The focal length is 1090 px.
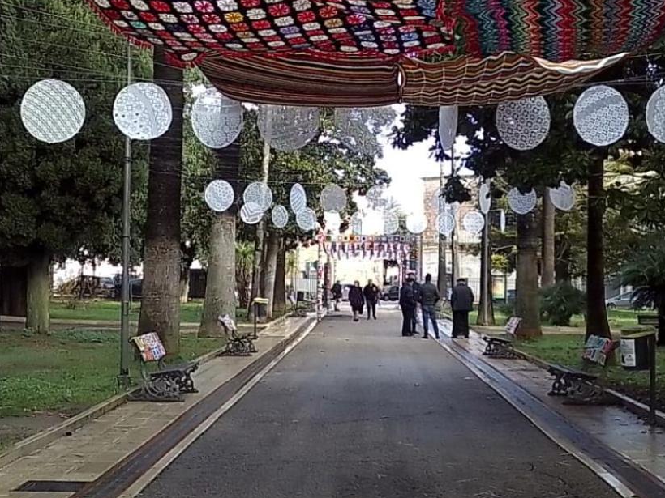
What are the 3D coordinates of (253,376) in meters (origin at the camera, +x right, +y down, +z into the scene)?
(-1.41, 2.27, 19.68)

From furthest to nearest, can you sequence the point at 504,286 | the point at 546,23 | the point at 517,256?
the point at 504,286 → the point at 517,256 → the point at 546,23

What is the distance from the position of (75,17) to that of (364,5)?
17852mm

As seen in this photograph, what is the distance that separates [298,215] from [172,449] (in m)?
18.7

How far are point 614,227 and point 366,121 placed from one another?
8.70 meters

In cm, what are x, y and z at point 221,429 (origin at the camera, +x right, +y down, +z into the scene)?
(-129, 212, 1294)

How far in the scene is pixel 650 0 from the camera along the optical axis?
8220 mm

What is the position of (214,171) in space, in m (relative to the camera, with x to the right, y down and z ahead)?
(-2.91, -1.93, 27.10)

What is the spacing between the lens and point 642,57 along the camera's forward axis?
40.5 ft

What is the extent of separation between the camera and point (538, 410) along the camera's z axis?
15.0 metres

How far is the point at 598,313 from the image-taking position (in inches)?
826

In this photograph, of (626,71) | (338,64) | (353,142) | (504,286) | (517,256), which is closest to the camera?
(338,64)

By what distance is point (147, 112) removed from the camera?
527 inches

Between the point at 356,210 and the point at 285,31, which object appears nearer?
the point at 285,31

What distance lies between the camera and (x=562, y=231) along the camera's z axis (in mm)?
40596

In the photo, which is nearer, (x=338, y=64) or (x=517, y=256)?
(x=338, y=64)

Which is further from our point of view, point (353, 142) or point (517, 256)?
point (353, 142)

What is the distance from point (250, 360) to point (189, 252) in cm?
2997

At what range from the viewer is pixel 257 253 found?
36821 millimetres

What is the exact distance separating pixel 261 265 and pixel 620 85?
27.3 metres

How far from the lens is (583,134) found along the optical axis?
11720 mm

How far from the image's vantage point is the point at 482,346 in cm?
2750

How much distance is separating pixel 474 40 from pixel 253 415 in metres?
6.93
